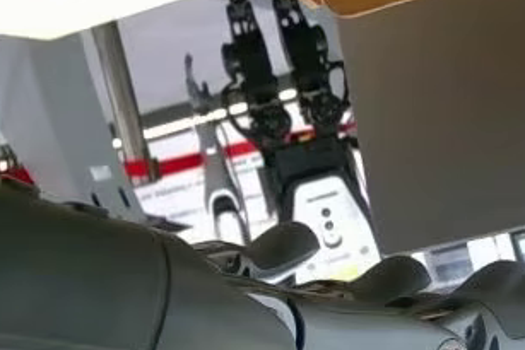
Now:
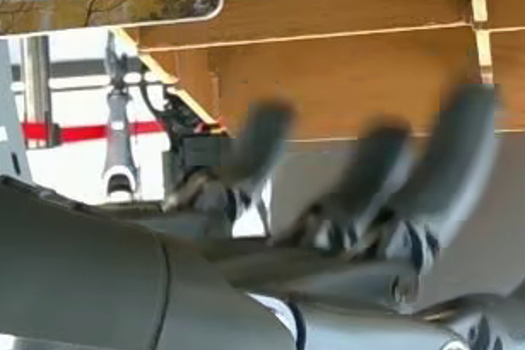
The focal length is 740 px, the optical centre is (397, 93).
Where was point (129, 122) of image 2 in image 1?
[221, 146]
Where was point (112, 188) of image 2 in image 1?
[217, 211]
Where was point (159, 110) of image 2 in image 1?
[248, 128]
